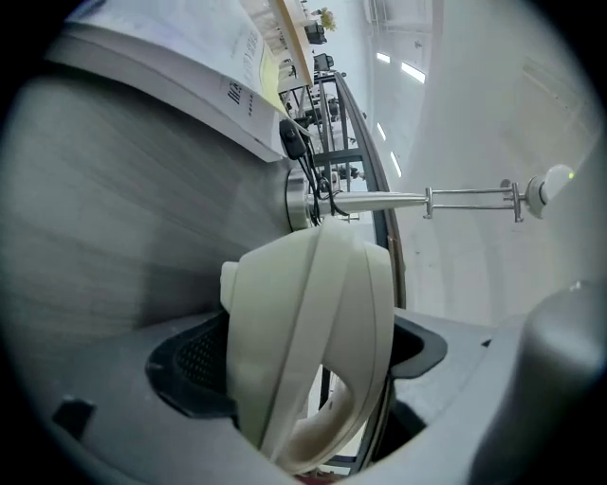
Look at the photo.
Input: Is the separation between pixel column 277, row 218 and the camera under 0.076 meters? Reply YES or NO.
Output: NO
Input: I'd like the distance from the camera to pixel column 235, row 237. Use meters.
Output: 0.11 meters
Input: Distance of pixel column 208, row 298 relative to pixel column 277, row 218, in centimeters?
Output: 13 centimeters
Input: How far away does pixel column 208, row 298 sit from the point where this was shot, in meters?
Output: 0.08 meters
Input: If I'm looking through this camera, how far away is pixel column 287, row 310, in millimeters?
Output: 77 millimeters
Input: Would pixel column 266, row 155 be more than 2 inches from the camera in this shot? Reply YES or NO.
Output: YES
